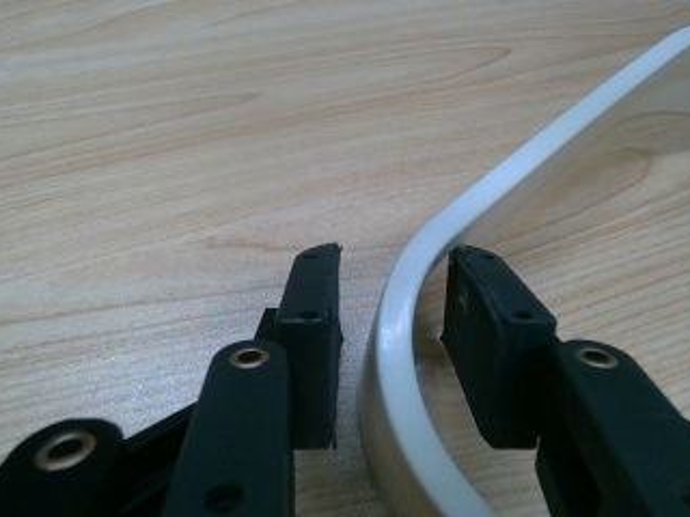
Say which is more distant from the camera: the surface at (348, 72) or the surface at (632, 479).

The surface at (348, 72)

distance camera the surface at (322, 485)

9.5 cm

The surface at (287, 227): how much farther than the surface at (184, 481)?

8.1 cm

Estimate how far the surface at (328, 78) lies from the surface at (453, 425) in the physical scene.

12.3 cm

